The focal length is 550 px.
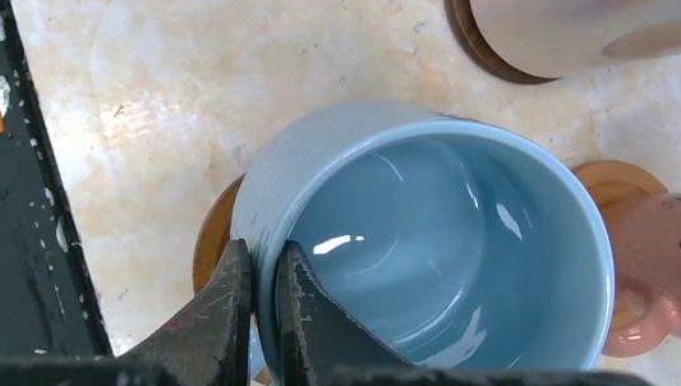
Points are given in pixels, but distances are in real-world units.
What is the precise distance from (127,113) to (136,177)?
0.028 metres

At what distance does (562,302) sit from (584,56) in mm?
117

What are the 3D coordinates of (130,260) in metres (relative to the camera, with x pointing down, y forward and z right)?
(0.030, 0.239, -0.093)

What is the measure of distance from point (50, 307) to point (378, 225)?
15.0cm

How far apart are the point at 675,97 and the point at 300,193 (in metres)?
0.274

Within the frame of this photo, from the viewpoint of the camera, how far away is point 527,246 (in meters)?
0.169

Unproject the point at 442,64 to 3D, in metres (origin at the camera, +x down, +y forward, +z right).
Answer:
(-0.063, 0.274, 0.049)

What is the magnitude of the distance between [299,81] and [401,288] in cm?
11.7

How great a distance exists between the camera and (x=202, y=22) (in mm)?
240

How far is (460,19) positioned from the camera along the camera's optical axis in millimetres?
269

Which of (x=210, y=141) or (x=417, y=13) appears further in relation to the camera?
(x=417, y=13)

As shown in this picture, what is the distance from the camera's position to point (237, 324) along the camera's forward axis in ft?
0.296

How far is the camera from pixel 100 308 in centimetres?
23.7

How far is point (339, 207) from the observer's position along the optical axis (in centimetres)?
17.5

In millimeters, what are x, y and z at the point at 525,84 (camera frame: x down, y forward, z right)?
(-55, 286, 92)

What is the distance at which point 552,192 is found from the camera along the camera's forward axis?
152mm

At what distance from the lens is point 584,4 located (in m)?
0.204

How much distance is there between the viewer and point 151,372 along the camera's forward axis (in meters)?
0.033

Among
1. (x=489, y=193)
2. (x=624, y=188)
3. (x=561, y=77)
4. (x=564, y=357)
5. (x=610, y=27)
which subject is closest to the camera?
(x=564, y=357)

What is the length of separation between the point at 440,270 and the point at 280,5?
0.142 meters

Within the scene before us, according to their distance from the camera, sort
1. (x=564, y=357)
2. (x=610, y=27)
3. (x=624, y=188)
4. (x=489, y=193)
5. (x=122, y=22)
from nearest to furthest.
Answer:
(x=564, y=357), (x=489, y=193), (x=610, y=27), (x=122, y=22), (x=624, y=188)

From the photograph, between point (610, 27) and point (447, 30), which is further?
point (447, 30)

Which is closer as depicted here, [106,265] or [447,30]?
[106,265]
